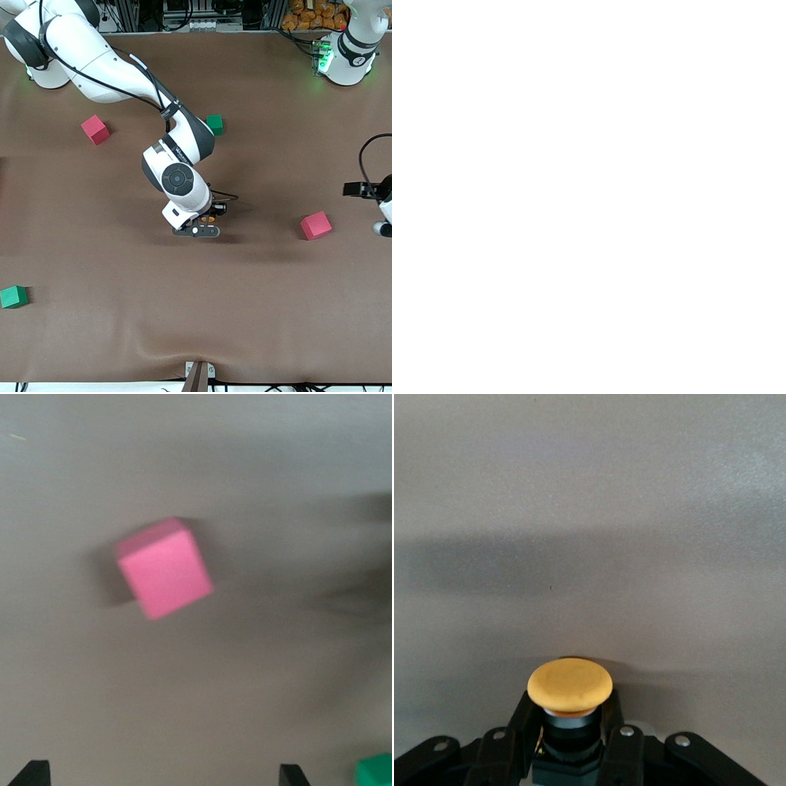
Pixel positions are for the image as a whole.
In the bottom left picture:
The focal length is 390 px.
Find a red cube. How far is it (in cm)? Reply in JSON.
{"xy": [164, 567], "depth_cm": 31.7}
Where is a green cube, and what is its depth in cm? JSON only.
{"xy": [384, 779], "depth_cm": 53.4}
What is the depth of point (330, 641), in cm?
45.6
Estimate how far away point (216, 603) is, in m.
0.404
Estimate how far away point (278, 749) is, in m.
0.517
